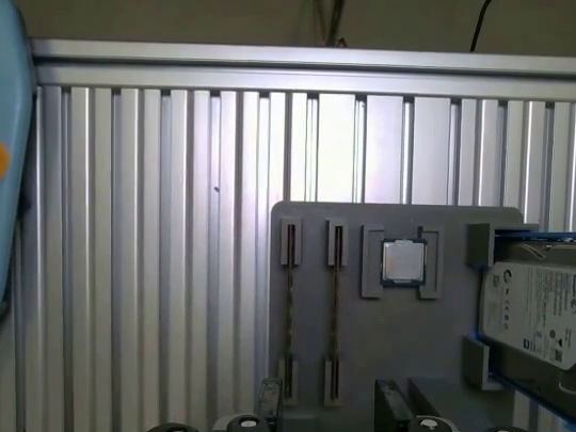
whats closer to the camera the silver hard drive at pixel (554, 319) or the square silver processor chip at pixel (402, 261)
The silver hard drive.
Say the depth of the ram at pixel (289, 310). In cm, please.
34.2 centimeters.
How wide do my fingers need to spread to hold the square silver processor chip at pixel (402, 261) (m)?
0.033 meters.
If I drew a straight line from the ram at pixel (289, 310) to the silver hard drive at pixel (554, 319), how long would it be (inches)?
7.3 inches.
